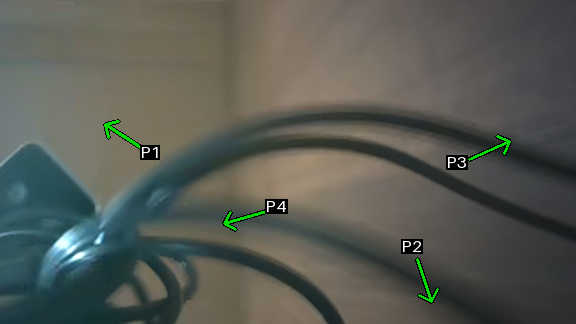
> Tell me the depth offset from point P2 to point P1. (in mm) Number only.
582
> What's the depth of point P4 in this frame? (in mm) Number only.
940
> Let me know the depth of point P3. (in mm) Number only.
277
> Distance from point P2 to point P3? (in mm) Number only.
116
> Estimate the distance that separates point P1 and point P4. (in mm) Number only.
267
